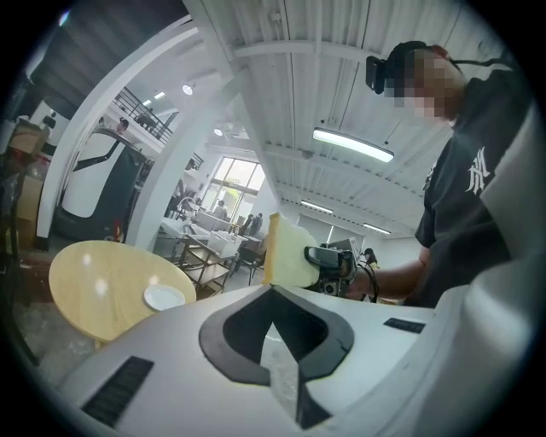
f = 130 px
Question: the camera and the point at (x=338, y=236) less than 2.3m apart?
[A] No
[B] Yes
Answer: [A]

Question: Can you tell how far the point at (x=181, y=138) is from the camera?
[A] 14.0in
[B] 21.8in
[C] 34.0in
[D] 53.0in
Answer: [C]

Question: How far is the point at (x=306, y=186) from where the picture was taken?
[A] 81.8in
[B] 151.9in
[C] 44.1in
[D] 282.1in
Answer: [B]

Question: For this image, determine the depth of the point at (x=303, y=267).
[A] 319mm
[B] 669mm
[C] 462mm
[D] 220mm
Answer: [D]

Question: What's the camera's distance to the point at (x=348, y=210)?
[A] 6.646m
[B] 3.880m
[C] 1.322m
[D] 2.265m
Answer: [B]

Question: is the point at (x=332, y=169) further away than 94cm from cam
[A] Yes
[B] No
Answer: [A]

